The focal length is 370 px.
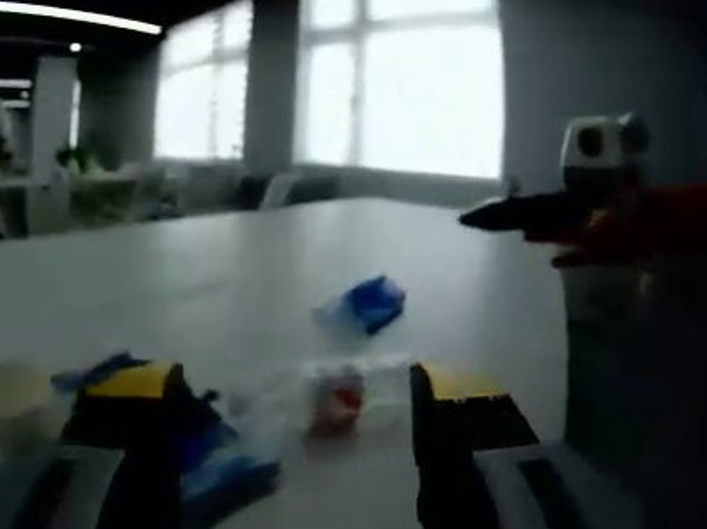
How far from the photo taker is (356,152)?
2777 millimetres

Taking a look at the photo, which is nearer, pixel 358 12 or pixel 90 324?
pixel 90 324

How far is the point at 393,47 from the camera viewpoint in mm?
2427

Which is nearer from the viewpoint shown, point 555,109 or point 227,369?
point 227,369

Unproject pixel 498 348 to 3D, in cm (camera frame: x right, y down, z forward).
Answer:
(20.5, 12.1, 47.8)

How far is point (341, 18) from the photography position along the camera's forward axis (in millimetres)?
2554

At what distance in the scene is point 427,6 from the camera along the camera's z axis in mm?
2208

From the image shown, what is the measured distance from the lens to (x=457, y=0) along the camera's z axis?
6.869 ft

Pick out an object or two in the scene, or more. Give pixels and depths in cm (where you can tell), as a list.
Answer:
- clear plastic bottle (329, 391)
- paper cup (14, 403): 14.9 cm
- blue wrapper (365, 305): 55.4 cm
- white table (178, 282): 61.3 cm

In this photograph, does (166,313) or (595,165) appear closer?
(595,165)

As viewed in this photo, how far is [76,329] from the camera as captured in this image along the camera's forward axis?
0.384 meters

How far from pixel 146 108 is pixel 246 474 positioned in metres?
5.162

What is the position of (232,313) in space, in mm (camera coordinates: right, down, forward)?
(-177, 76, 524)

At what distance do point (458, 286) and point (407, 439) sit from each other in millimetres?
475

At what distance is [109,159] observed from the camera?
189.74 inches

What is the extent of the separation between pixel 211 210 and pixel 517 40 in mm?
2582

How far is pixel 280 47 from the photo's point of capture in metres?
2.880

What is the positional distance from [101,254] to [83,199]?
2.722 meters
